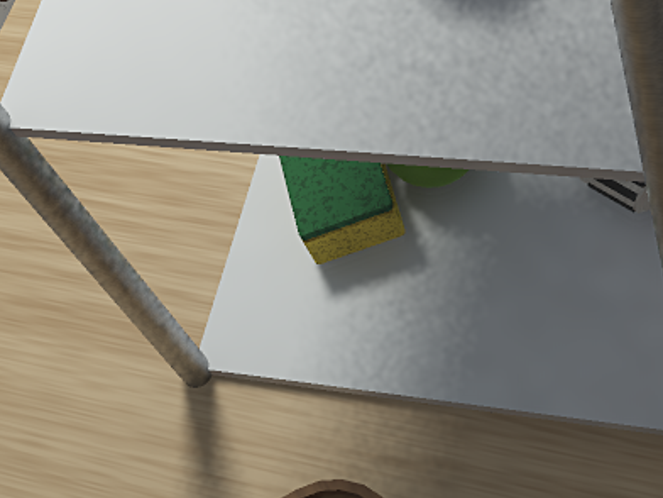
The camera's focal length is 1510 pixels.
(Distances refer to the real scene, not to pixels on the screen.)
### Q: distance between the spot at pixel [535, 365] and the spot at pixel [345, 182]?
16.3 centimeters

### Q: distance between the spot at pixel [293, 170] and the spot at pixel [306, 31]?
26.6 centimeters

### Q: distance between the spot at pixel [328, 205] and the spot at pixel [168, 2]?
23.9 centimeters

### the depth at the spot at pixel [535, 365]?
88.3 centimeters

